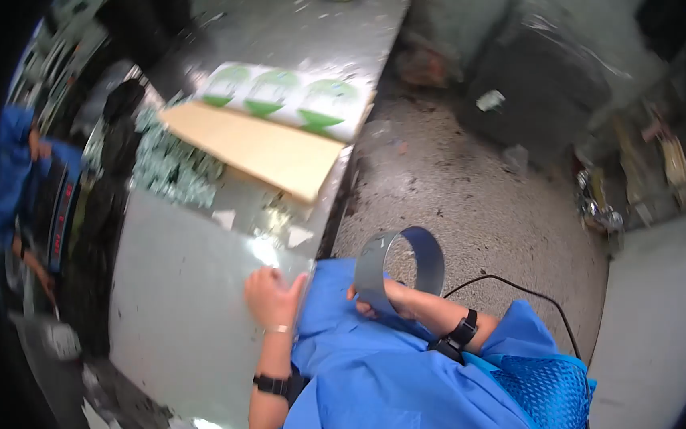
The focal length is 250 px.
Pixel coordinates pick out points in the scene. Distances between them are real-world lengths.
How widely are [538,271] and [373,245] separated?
1.379 meters

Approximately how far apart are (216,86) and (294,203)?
44.3 cm

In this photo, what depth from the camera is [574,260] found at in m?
1.153

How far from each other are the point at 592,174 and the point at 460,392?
2.177 m

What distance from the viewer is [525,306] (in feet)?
0.885

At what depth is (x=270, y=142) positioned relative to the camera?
52.9 centimetres

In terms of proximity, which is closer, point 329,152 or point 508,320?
point 508,320

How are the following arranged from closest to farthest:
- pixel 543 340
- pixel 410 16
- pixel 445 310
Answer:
pixel 543 340, pixel 445 310, pixel 410 16

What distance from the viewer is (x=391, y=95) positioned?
1347mm

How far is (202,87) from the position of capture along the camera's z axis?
58.6 cm

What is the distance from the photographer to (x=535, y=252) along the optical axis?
1165 millimetres

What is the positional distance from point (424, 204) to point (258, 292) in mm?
1017

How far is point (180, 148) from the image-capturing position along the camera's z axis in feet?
1.735

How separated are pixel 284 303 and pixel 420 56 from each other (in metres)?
1.474

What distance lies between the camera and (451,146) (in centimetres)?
130.9

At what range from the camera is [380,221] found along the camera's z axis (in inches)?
47.56

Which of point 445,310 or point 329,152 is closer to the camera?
point 445,310

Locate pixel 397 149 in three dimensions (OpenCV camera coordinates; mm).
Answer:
(288, -345, 1263)

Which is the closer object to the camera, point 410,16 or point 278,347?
point 278,347

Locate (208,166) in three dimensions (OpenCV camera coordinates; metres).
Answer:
(-0.338, -0.118, 0.541)

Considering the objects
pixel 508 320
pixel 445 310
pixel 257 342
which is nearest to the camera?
pixel 508 320

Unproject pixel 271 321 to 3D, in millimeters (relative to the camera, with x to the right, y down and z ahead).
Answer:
(-131, 189, 398)

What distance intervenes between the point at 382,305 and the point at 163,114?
80.1 cm
